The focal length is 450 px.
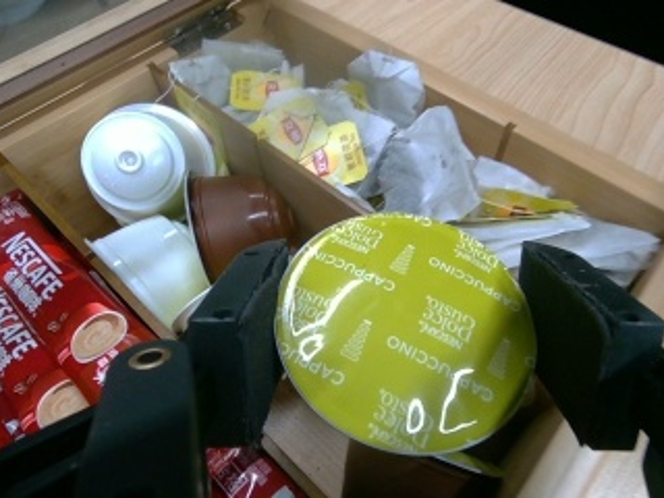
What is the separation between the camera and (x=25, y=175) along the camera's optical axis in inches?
7.24

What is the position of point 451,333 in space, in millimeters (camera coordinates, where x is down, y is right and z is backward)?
(14, 20, -75)

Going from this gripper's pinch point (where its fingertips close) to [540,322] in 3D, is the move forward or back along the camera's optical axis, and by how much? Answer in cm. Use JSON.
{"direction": "back", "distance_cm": 3.2}

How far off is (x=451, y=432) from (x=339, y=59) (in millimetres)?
186

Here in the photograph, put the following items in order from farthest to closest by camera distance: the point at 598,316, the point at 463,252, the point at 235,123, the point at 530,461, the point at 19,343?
the point at 235,123 > the point at 19,343 > the point at 530,461 > the point at 463,252 > the point at 598,316

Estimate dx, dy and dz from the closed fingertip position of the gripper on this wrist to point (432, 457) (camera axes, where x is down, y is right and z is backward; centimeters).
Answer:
(5.1, 1.2, -1.1)

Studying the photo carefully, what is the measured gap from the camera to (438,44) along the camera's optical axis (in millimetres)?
323

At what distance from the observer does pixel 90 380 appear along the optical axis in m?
0.120

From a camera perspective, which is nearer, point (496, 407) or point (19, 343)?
point (496, 407)

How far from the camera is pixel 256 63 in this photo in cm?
22.0

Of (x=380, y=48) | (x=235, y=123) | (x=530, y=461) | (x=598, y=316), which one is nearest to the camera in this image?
(x=598, y=316)

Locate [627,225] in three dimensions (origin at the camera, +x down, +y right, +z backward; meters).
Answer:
(-0.009, 0.106, -0.154)

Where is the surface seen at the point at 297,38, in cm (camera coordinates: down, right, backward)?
(-10.4, -1.7, -22.4)

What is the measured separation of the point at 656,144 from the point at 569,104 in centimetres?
5.7

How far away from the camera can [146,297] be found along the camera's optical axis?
0.160 meters

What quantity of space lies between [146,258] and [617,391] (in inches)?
5.73

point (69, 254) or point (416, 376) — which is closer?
point (416, 376)

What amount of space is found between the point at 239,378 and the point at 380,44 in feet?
0.580

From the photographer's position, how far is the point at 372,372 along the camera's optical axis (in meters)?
0.070

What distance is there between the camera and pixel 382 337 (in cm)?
7.4

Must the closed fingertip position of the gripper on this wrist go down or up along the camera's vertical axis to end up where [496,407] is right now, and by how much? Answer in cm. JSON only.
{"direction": "down", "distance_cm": 1.8}

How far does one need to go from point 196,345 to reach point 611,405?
0.205 feet

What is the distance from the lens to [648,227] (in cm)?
15.0

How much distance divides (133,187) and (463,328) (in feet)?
0.463

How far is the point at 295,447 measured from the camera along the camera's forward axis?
178 mm

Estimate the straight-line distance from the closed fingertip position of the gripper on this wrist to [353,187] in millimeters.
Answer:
80
